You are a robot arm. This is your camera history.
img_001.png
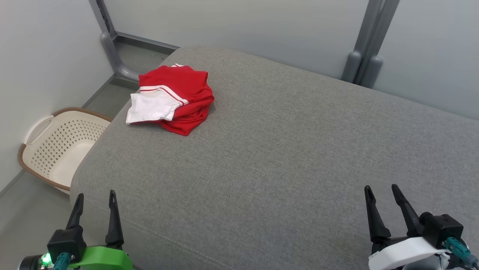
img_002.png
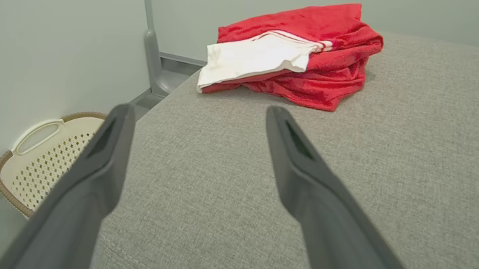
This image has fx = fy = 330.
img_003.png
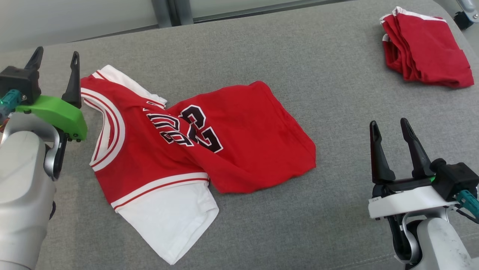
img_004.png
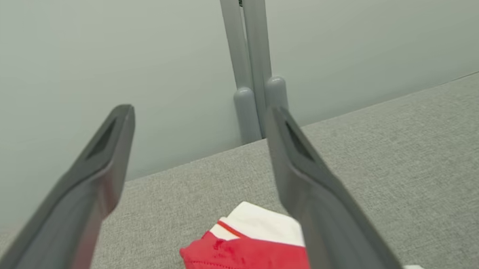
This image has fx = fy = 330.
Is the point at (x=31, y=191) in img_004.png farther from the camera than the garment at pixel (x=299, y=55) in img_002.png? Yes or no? Yes
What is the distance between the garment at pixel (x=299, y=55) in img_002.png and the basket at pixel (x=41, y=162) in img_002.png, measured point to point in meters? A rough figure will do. 0.55 meters
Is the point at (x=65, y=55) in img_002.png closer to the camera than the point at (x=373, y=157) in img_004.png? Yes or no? No
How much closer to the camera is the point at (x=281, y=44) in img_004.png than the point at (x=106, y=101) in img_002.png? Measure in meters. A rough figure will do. 0.16 meters
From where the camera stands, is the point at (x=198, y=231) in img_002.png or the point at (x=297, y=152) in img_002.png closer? The point at (x=297, y=152) in img_002.png
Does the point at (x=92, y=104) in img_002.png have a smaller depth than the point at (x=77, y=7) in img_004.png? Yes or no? No
